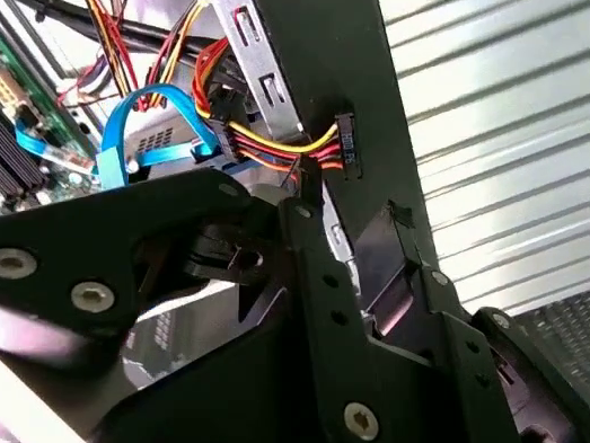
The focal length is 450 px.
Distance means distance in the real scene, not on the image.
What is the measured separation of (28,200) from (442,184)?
13.01 inches

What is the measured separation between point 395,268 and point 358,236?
2.54 inches

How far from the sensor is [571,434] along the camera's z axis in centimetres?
8.6

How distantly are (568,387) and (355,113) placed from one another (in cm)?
10.8

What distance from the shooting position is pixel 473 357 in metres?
0.09

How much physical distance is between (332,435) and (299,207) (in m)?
0.07

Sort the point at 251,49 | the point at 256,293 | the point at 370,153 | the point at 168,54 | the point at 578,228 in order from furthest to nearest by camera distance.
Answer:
the point at 578,228, the point at 168,54, the point at 370,153, the point at 251,49, the point at 256,293

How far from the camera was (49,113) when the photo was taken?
0.30 m

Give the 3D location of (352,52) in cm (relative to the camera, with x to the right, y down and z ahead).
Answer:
(1.9, -5.6, 14.9)

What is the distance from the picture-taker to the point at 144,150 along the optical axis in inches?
11.42

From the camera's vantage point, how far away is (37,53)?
0.29 meters

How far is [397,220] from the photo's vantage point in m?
0.14

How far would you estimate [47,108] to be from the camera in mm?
299

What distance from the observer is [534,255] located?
1.489ft

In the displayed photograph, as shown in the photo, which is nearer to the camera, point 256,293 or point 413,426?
point 413,426

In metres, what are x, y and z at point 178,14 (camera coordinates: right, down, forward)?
(-0.073, -0.131, 0.287)

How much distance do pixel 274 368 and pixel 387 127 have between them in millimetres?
115

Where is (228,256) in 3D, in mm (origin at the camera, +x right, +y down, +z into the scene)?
(-16, 8, 107)

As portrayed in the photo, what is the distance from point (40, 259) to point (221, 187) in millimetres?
47

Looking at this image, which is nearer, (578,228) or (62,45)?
(62,45)

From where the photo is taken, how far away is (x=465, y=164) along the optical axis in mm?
385

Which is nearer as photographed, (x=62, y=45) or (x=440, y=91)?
(x=62, y=45)

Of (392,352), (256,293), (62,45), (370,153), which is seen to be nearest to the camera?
(392,352)
